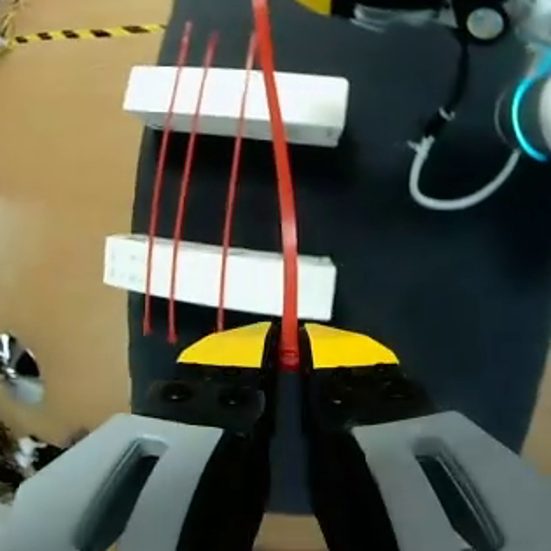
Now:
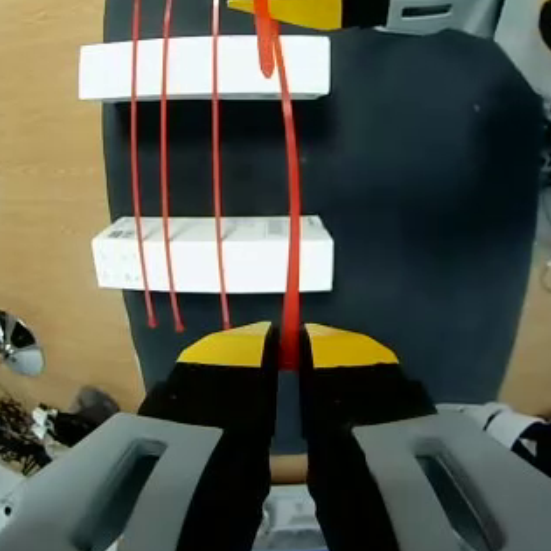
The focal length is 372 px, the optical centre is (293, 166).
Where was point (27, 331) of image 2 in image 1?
[32, 362]
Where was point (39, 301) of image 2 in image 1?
[49, 331]
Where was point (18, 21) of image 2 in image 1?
[79, 68]
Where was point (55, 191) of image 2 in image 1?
[87, 233]
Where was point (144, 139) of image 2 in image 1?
[172, 162]
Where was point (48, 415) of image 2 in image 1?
[36, 447]
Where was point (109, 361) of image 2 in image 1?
[106, 404]
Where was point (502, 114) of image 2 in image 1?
[520, 172]
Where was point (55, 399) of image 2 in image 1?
[47, 433]
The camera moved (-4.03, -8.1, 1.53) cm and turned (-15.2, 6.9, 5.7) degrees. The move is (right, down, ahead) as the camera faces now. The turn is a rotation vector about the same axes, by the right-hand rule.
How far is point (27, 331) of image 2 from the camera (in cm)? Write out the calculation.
In image 1: (32, 362)
Lens distortion: too large to triangulate
Depth ≈ 127.9 cm
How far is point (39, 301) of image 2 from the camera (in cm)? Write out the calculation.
In image 1: (49, 331)
Lens distortion: too large to triangulate
Depth ≈ 127.4 cm
